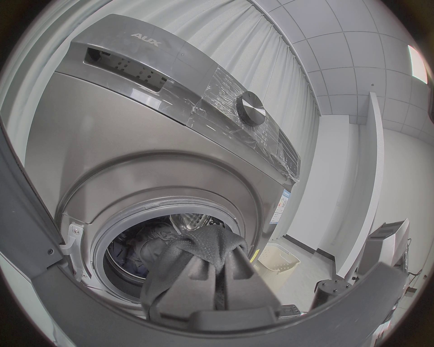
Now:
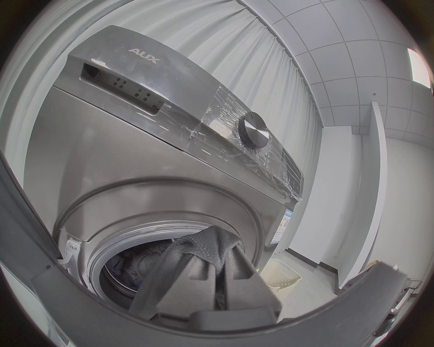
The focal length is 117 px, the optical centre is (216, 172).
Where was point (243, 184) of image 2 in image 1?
[242, 160]
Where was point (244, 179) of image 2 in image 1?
[244, 155]
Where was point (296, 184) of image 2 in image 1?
[293, 164]
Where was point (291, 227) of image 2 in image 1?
[288, 214]
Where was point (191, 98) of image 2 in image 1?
[192, 77]
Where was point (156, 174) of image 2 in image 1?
[160, 147]
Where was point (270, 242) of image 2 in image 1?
[269, 223]
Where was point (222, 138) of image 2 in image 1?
[221, 114]
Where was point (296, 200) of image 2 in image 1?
[294, 181]
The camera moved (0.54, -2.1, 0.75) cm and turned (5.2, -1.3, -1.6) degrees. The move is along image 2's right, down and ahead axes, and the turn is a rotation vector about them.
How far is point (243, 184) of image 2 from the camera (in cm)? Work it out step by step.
In image 1: (242, 160)
Lens distortion: small
Corrected for the turn = (242, 160) rotated by (-5.2, 1.3, 1.6) degrees = (245, 171)
Shift in y = 171 - 184 = -13 px
Pixels from centre = 171 - 172 = -1 px
Depth = (focal length * move down - pixels from centre * move ahead) / shift = (117 * (-2.1) - (-1) * 0.75) / (-13) = (-245.7 - (-0.75)) / (-13) = -244.95 / (-13) = 18.8 cm
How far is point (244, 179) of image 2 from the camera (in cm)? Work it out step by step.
In image 1: (244, 155)
Lens distortion: small
Corrected for the turn = (244, 155) rotated by (-5.2, 1.3, 1.6) degrees = (247, 166)
Shift in y = 166 - 179 = -13 px
Pixels from centre = 166 - 172 = -6 px
Depth = (focal length * move down - pixels from centre * move ahead) / shift = (117 * (-2.1) - (-6) * 0.75) / (-13) = (-245.7 - (-4.5)) / (-13) = -241.2 / (-13) = 18.6 cm
